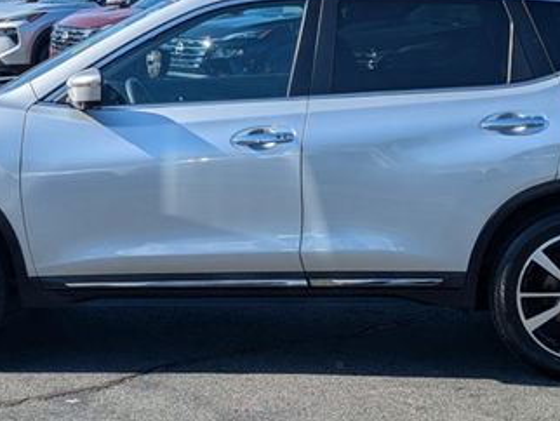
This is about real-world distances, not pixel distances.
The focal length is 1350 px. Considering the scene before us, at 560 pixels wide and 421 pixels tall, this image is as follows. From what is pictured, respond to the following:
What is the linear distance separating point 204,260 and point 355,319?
137 cm

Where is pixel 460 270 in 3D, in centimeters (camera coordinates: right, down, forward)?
(77, 26, 579)

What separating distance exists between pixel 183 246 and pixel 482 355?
5.03 ft

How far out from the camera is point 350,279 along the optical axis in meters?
5.82

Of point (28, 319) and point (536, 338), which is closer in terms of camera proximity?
point (536, 338)

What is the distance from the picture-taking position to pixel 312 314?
701cm

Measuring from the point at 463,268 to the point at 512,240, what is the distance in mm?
243

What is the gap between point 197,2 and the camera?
5912 mm

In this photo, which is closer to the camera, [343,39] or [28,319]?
[343,39]

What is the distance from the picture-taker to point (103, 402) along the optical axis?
5585 mm

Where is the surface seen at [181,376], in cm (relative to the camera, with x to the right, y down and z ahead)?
(-43, 73, 594)

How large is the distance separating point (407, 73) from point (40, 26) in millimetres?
13479

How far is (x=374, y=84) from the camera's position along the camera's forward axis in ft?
19.2

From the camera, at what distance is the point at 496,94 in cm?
575

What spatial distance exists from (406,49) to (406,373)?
1.43 m

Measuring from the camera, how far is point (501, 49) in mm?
5842

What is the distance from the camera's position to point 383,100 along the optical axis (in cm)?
578

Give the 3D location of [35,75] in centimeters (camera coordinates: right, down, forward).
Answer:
(-110, -61, 605)

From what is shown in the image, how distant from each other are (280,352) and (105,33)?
5.51ft

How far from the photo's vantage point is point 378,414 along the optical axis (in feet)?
17.8

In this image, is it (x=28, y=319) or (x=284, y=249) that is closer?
(x=284, y=249)
